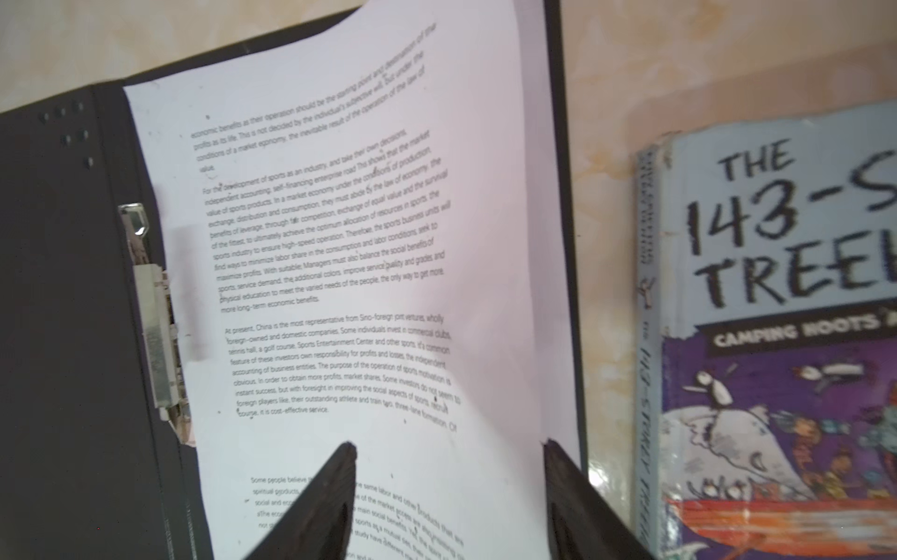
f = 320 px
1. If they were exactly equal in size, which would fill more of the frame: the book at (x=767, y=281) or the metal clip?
the book
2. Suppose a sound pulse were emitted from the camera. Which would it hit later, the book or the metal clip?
the metal clip
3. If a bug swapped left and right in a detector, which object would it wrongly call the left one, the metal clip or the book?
the book
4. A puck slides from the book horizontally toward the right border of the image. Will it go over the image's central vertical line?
no
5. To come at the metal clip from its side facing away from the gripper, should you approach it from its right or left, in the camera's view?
left
